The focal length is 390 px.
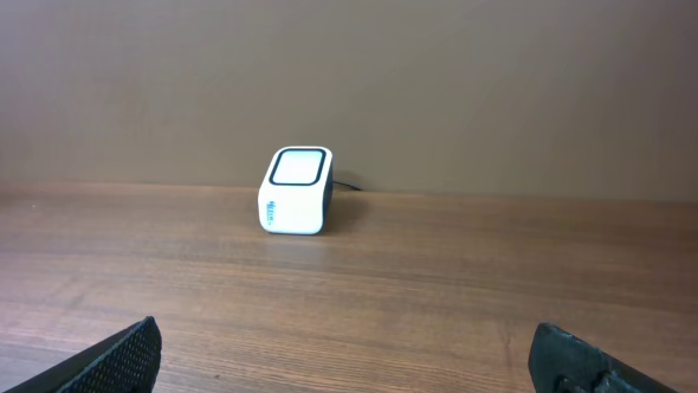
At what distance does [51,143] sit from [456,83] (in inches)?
29.70

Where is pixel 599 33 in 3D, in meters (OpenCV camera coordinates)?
(0.322, -0.210, 0.494)

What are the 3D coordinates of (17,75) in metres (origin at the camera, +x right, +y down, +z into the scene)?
(-0.598, -0.219, 0.681)

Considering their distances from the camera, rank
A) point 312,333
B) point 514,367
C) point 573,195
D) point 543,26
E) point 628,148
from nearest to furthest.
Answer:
point 514,367, point 312,333, point 543,26, point 628,148, point 573,195

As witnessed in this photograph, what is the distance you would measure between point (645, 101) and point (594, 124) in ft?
0.212

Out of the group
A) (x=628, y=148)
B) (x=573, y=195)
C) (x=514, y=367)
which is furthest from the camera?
(x=573, y=195)

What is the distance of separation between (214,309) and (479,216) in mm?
373

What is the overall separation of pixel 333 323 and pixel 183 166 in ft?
1.556

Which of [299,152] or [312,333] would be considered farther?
[299,152]

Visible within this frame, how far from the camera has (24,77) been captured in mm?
681

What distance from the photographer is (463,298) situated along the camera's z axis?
389mm

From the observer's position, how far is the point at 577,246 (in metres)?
0.467

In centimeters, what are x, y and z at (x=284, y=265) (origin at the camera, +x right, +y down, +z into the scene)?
(-7.7, 8.3, 45.9)

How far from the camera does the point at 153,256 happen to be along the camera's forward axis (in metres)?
0.489

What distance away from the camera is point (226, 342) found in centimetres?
34.7

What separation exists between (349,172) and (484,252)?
0.265 m

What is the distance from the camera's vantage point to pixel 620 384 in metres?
0.065

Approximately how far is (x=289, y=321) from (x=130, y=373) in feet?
0.985

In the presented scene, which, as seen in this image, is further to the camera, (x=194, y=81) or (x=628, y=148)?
(x=194, y=81)

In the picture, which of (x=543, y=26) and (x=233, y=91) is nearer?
(x=543, y=26)

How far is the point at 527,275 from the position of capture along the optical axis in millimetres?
420

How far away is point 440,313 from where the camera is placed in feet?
1.221

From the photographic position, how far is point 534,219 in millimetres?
534
